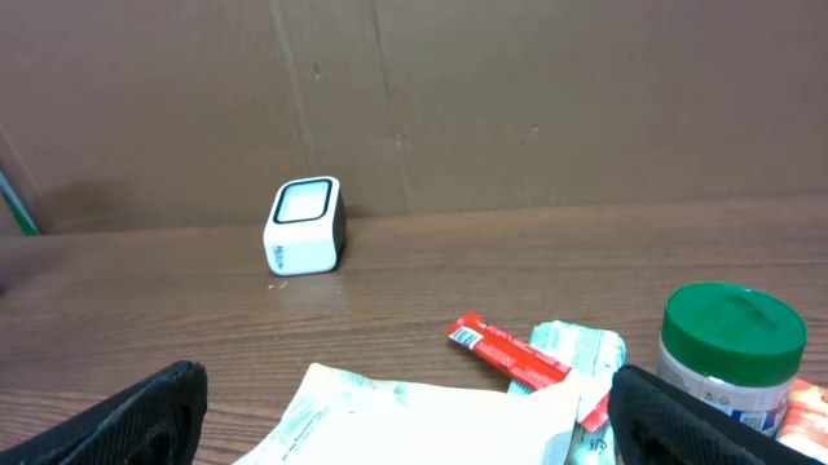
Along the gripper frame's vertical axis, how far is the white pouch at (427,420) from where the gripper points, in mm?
The gripper should go 144 mm down.
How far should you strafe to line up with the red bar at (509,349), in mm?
75 mm to the right, approximately.
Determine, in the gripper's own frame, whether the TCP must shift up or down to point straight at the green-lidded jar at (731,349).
It's down.
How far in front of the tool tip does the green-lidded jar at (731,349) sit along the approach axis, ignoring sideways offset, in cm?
Estimated 9.1 cm.
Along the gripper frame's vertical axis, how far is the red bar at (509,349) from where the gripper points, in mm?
Move the gripper 146 mm down.
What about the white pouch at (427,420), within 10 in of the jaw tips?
Yes
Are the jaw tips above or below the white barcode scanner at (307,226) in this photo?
In the photo, the jaw tips are below the white barcode scanner at (307,226).
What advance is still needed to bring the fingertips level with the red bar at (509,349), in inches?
7.3 in ahead.
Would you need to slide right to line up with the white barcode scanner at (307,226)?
No
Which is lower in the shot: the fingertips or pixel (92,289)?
The fingertips are lower in the shot.
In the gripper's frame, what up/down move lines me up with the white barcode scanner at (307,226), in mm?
Shift 140 mm down.
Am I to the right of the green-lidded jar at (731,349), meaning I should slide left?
No
